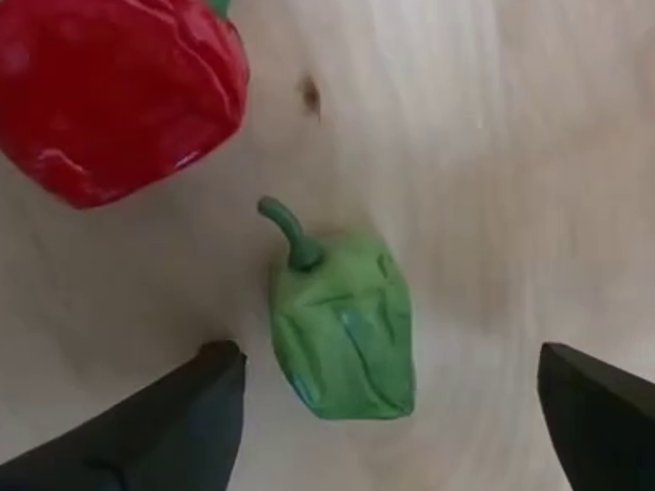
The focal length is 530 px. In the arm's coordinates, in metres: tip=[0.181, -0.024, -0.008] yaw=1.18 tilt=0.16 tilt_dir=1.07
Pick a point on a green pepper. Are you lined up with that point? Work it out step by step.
Green pepper: pixel (345, 335)
Where the gripper would land: (400, 359)
Error right in the image ~ -0.014 m
Error up in the image ~ 0.017 m
Image right, in the arm's axes = (cos(yaw), sin(yaw)) = (cos(1.18), sin(1.18)) = (0.381, 0.925)
Image up, in the arm's axes = (-sin(yaw), cos(yaw)) = (-0.925, 0.381)
Move = error right * image right + error up * image up = -0.014 * (0.381, 0.925) + 0.017 * (-0.925, 0.381) = (-0.021, -0.006) m
Target = tip + move = (0.181, -0.024) + (-0.021, -0.006) = (0.160, -0.030) m
Length of the move = sqrt((-0.021)**2 + (-0.006)**2) = 0.022 m
Lined up (within 0.02 m)? 0.022 >= 0.02, so no
